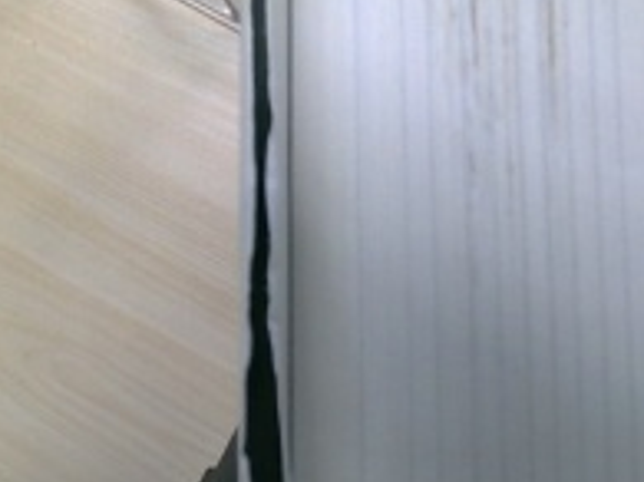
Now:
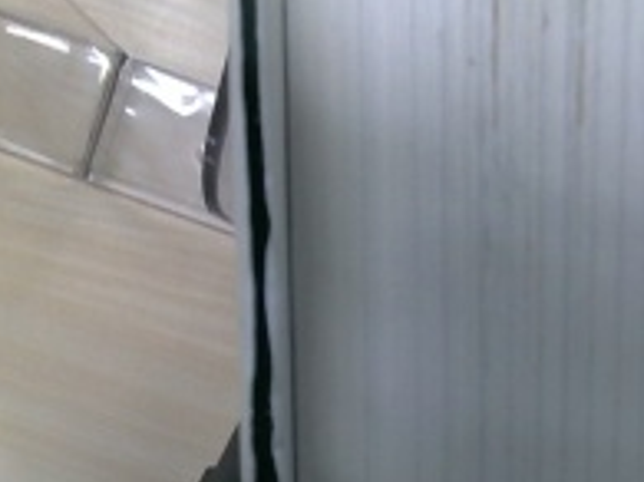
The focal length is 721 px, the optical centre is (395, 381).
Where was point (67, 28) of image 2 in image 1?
out of view
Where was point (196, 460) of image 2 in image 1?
hidden
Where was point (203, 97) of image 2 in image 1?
out of view
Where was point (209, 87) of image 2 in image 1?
out of view
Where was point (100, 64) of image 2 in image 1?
out of view
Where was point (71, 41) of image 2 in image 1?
out of view
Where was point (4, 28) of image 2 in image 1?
out of view
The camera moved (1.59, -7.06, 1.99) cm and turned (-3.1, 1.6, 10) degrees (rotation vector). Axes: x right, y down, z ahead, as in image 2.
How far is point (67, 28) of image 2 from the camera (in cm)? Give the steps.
Same point in image 1: out of view, so can't triangulate
Depth ≈ 25.3 cm
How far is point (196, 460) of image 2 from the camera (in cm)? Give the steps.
Same point in image 1: hidden, so can't triangulate
Depth ≈ 27.0 cm
